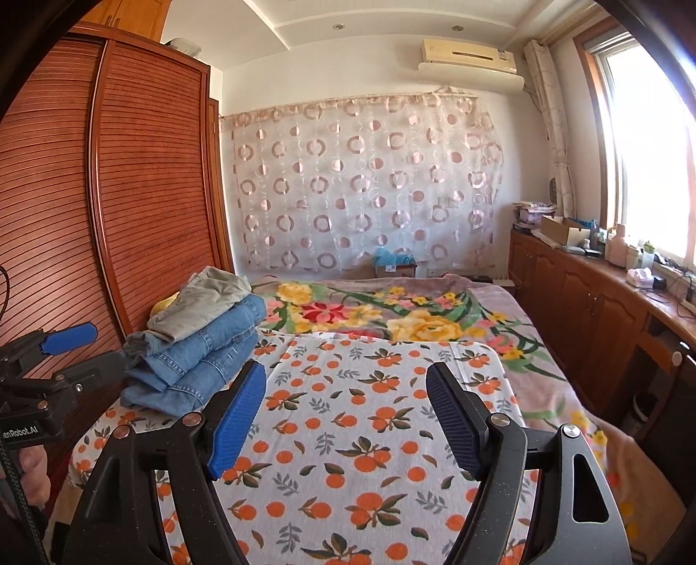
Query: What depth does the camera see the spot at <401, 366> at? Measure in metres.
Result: 0.444 m
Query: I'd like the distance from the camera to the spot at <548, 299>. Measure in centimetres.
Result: 138.9 cm
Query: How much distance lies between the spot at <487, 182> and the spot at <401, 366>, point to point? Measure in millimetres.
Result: 1964 mm
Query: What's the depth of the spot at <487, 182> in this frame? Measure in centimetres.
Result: 177.9 cm
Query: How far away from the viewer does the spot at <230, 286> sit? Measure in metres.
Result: 0.504 m
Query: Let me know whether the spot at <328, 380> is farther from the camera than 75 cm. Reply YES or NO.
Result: NO
